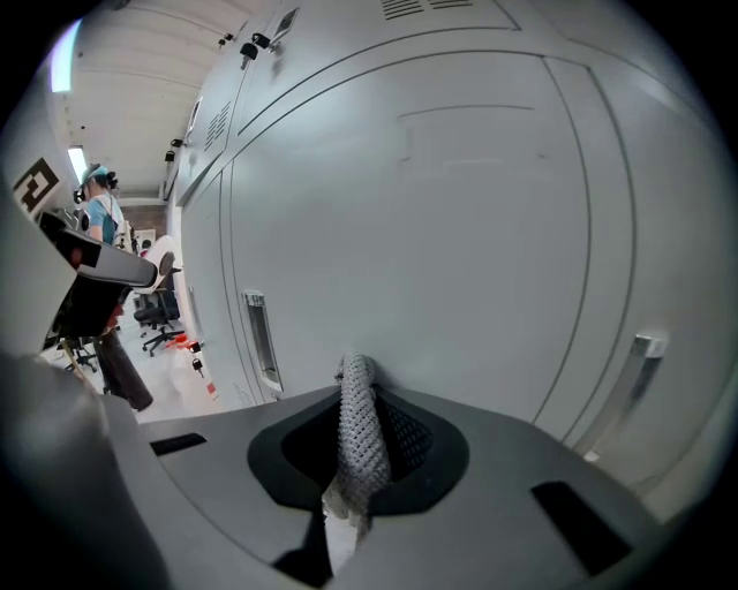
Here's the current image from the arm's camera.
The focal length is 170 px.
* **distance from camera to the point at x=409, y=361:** 8.9 cm
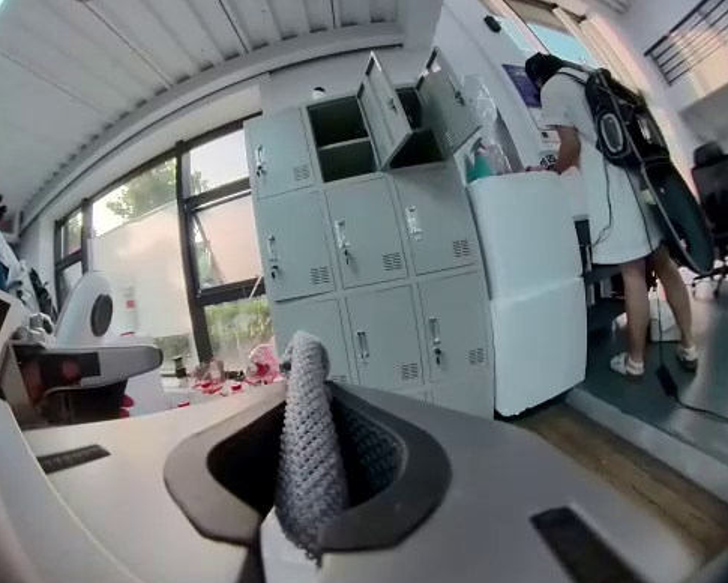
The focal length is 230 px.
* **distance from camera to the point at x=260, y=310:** 162.7 cm
